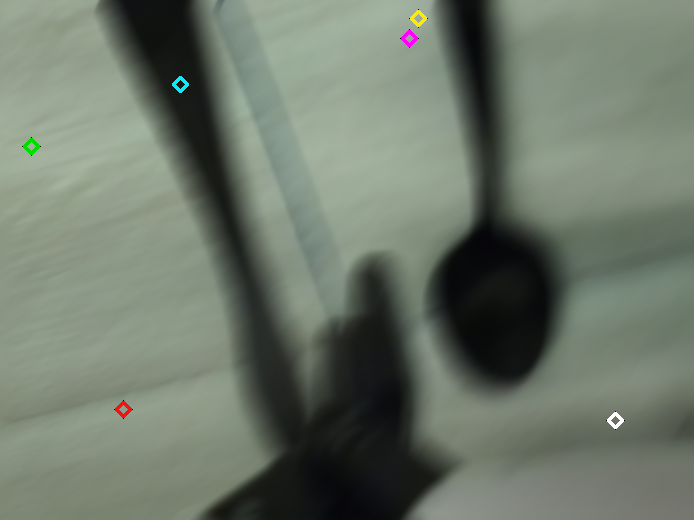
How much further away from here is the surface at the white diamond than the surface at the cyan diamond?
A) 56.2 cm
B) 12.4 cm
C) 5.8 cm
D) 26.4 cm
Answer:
B
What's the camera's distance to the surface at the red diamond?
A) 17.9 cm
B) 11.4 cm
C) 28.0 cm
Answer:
C
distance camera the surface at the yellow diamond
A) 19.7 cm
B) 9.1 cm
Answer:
A
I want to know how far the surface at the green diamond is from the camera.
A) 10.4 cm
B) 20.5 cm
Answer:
B
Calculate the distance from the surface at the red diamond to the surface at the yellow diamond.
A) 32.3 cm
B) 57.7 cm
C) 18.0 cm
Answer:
C
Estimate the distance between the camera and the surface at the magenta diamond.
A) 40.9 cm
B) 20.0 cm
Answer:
B
